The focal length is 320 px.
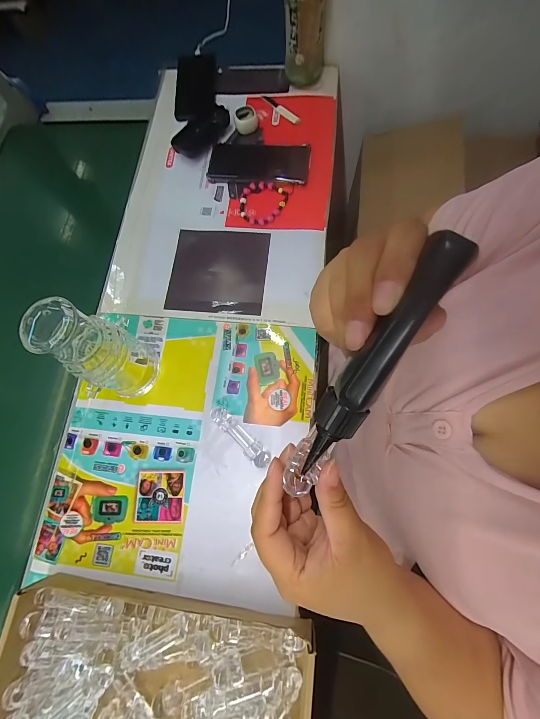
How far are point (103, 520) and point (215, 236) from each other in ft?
1.423

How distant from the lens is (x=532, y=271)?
0.732ft

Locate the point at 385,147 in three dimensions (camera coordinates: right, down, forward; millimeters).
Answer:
(219, -404, 606)

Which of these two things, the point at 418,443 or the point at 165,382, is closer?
the point at 418,443

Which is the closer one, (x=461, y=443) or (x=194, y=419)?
(x=461, y=443)

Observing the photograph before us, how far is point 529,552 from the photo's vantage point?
0.634 ft

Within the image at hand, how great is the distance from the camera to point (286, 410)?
1.382ft

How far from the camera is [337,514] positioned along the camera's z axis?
196 millimetres

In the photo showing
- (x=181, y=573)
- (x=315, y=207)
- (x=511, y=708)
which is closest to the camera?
(x=511, y=708)

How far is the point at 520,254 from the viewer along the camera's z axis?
230 mm

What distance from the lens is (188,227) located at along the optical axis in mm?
511

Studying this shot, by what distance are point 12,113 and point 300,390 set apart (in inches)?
32.41

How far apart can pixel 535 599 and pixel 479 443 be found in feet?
0.320

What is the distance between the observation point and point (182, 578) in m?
0.376

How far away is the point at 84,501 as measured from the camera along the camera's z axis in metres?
0.409

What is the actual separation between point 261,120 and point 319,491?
24.10 inches

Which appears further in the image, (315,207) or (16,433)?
(16,433)

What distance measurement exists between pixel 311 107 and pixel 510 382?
1.884ft

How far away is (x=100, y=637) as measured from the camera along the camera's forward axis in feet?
1.100

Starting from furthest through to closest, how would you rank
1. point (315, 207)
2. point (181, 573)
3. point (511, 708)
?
point (315, 207), point (181, 573), point (511, 708)

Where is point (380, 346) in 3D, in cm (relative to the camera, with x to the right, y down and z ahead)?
(5.1, -0.6, 14.6)

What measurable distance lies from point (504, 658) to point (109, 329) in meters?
0.460

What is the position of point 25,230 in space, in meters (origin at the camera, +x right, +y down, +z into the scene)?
(-0.554, -0.292, 0.723)
